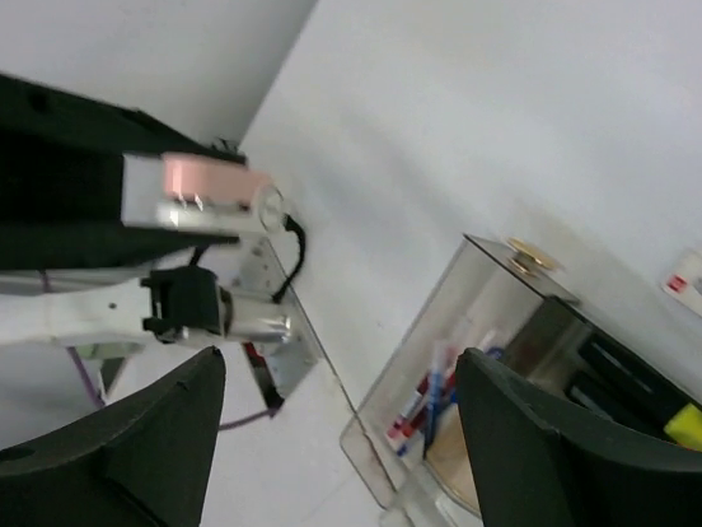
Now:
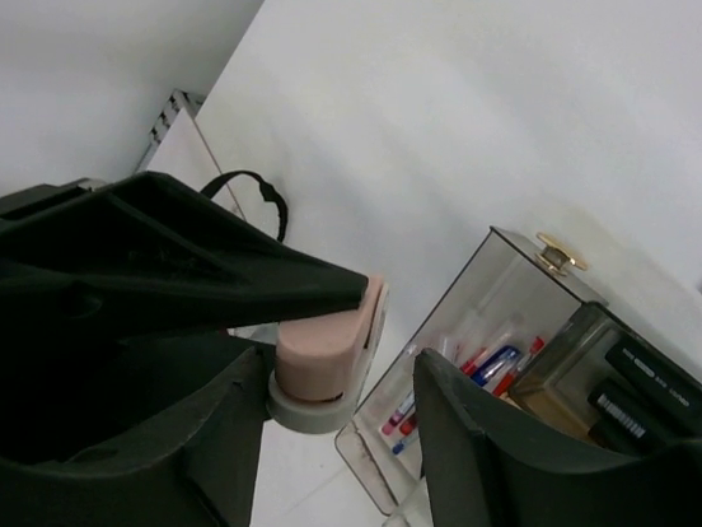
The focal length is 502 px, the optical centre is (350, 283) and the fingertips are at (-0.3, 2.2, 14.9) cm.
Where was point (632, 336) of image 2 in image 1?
[597, 330]
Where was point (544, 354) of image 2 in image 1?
[524, 352]
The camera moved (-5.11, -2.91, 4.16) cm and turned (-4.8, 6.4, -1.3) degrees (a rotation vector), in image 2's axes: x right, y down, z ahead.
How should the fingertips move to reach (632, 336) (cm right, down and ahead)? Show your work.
Same point in image 1: (597, 330)
Lens distortion: small
Corrected for the turn = (597, 330) rotated by (4.8, -6.4, 1.3) degrees = (529, 291)
Parallax in x = 529 - 632 = -103 px
Pixels from centre = 529 - 350 = 179 px
Depth = (focal length × move right - pixels from centre × move ahead) / parallax = (502 × (-5.11) - 179 × 4.16) / (-103) = (-2565.22 - 744.64) / (-103) = -3309.86 / (-103) = 32.1 cm
Right of the camera ≈ 18.2 cm
Down from the camera ≈ 3.4 cm
From the fingertips = (right, down, depth) - fingertips = (18.2, 3.4, 32.1) - (-0.3, 2.2, 14.9) = (18.5, 1.2, 17.2) cm
Between the fingers? no
